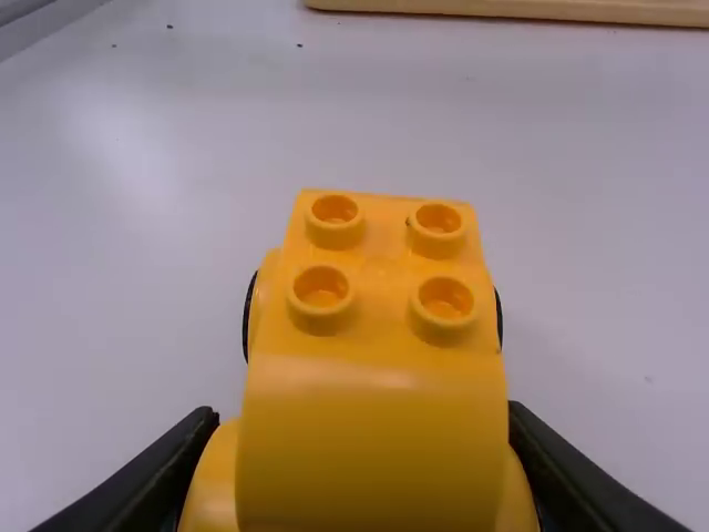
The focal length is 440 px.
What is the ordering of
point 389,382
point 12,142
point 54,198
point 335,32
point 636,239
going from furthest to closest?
1. point 335,32
2. point 12,142
3. point 54,198
4. point 636,239
5. point 389,382

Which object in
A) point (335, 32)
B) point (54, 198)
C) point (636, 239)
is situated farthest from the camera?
point (335, 32)

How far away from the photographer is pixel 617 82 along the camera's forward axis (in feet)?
0.80

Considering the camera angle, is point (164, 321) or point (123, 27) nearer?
point (164, 321)

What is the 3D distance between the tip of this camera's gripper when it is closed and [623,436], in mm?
65

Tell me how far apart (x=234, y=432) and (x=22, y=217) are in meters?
0.15

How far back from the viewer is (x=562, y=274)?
0.14 m

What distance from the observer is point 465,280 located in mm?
65

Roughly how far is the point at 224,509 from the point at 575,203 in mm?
159

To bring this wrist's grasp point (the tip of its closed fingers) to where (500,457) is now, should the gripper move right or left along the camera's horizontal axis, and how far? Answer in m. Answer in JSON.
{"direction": "right", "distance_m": 0.018}

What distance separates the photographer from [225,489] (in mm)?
69

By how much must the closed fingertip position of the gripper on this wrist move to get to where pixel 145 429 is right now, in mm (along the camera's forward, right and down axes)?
(13, -53, 5)

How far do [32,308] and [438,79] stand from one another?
222 millimetres

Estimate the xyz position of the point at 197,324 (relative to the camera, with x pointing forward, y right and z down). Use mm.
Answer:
(129, -47, 16)

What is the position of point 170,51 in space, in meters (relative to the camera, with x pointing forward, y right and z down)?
(0.281, -0.121, -0.143)

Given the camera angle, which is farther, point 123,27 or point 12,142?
point 123,27

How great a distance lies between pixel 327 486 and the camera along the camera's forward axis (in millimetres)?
57

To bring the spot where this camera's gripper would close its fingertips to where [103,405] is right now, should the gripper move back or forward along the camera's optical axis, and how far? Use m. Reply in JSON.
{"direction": "forward", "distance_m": 0.018}

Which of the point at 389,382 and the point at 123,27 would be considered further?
the point at 123,27

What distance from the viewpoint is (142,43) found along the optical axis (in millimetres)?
293

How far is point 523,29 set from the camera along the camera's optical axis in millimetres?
309

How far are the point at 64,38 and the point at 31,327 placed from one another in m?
0.27

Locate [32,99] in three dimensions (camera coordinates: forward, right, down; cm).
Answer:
(23.6, -17.8, -9.4)

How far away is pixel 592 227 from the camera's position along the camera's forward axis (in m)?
0.16

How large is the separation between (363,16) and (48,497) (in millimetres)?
344

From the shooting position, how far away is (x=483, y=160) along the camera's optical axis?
0.19 metres

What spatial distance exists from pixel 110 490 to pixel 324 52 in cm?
27.5
